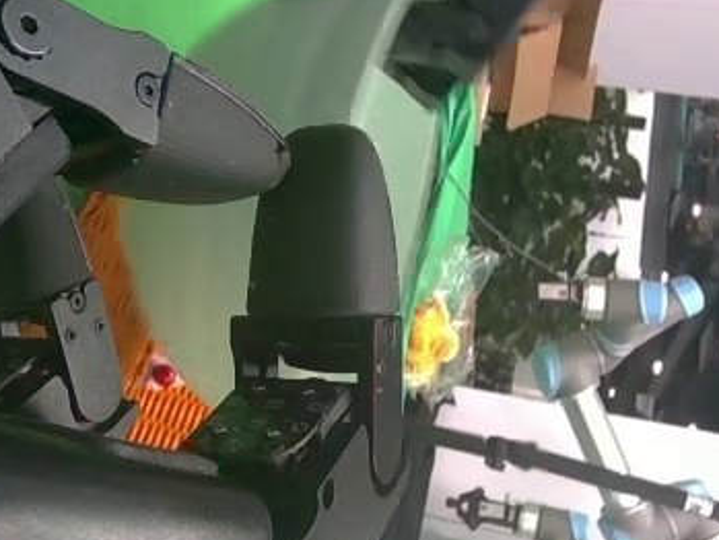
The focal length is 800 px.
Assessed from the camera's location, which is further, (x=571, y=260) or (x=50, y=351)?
(x=571, y=260)

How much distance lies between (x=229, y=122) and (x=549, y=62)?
2.751 meters

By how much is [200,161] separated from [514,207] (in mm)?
4879

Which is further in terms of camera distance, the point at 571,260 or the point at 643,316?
the point at 571,260

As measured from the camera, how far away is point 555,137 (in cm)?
477.5

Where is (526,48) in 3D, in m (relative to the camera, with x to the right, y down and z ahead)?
(0.525, -0.702, 2.615)

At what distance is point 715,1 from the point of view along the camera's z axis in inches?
110.89

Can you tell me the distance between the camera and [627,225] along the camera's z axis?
4.987 meters

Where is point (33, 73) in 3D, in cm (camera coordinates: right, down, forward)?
(-4.3, -2.6, 10.4)

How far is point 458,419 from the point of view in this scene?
2.096 m

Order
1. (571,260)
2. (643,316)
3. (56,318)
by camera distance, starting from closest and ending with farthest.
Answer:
1. (56,318)
2. (643,316)
3. (571,260)

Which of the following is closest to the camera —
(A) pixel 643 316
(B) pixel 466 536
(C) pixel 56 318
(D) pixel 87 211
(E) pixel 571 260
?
(C) pixel 56 318

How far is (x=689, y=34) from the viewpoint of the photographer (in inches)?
115.10

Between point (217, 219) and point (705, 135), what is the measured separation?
5.736 meters

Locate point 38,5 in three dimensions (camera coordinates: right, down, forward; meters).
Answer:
(-0.043, -0.036, 0.105)

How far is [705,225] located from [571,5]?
133.10 inches

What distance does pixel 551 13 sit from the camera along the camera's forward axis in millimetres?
2672

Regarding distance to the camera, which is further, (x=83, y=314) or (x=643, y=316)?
(x=643, y=316)

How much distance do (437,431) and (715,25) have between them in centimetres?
240.3

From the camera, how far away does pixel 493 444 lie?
993mm

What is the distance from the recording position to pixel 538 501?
5.459 feet

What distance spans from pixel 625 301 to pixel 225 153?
1.359 m

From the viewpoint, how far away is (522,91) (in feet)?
9.028
